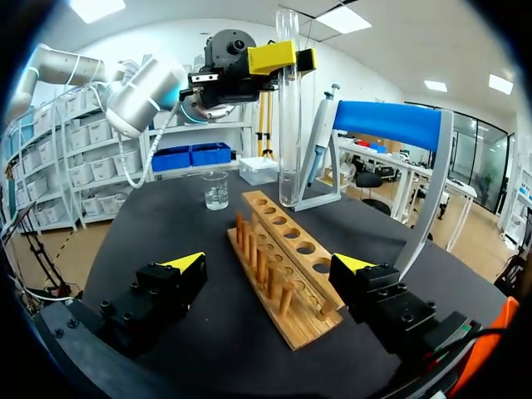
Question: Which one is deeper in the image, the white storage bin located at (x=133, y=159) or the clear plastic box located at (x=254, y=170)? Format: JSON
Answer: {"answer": "white storage bin"}

